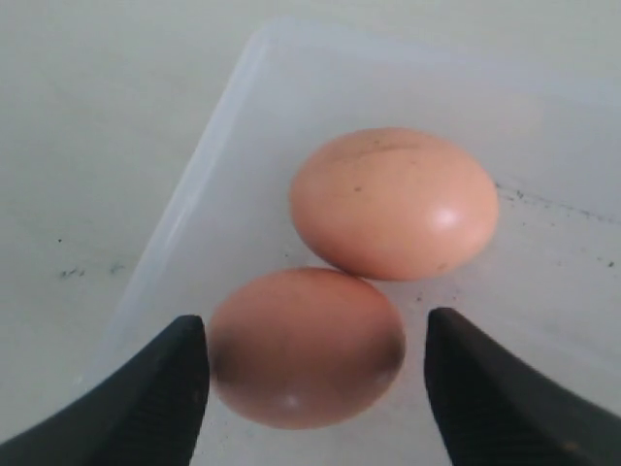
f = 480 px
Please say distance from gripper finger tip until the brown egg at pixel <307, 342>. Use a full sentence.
Distance from the claw tips to the brown egg at pixel <307, 342> is estimated at 0.2 in.
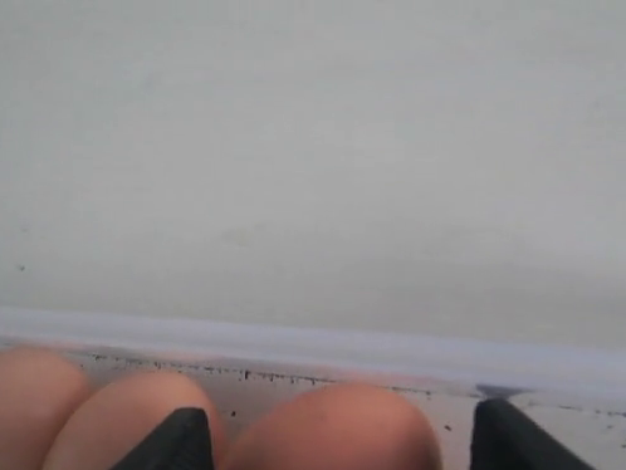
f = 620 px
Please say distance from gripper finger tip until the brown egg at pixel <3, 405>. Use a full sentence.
Distance from the claw tips to the brown egg at pixel <3, 405> is estimated at 3.5 in.
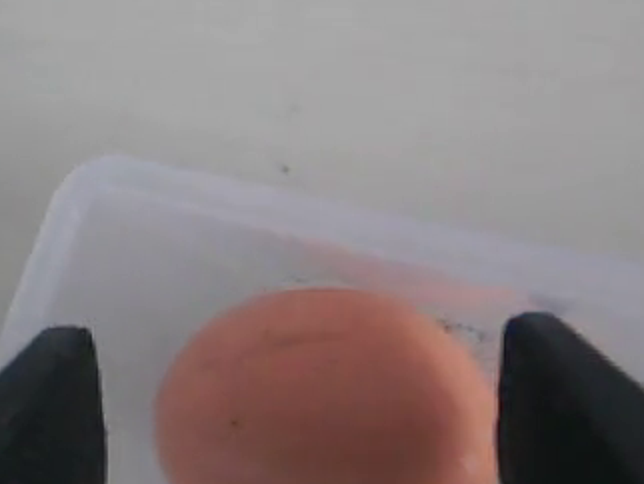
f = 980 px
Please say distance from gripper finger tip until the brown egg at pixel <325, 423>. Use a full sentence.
Distance from the claw tips to the brown egg at pixel <325, 423> is estimated at 1.0 in.
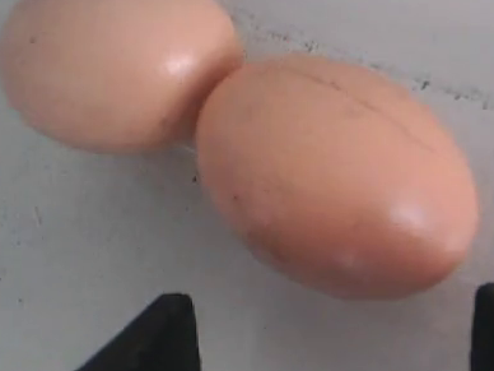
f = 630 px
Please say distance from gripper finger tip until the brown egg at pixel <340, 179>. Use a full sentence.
Distance from the claw tips to the brown egg at pixel <340, 179> is estimated at 1.4 in.
